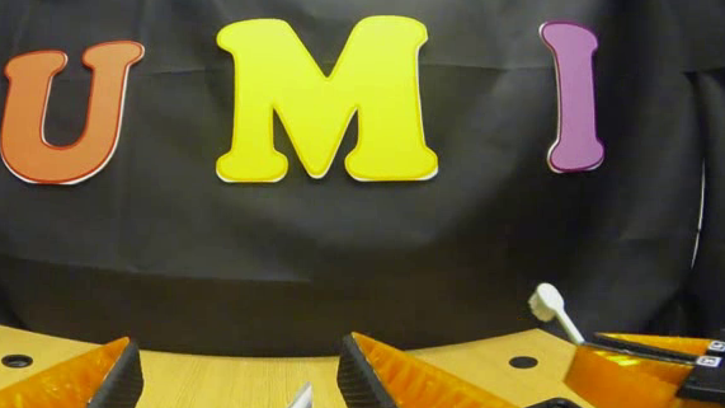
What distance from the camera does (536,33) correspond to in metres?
0.647

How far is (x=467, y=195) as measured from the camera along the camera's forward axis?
2.085 feet

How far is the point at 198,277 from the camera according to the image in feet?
1.831

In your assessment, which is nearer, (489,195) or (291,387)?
(291,387)

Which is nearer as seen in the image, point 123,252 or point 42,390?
point 42,390

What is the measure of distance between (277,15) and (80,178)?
17.67 inches

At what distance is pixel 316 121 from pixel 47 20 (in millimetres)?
571

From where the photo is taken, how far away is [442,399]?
0.341ft

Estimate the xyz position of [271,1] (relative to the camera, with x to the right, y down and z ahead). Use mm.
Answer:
(-135, -387, 595)

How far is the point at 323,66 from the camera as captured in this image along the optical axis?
23.89 inches

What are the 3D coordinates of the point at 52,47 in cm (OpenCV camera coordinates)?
(-53.9, -32.4, 52.1)

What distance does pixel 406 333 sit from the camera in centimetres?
65.6

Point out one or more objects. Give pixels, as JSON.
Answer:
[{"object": "white toothbrush", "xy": [551, 308]}]

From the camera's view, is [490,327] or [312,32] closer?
[312,32]

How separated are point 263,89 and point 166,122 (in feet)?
0.542

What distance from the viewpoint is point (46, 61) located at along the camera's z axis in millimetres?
514

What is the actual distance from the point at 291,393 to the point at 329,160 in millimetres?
387

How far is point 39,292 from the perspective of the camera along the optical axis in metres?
0.499
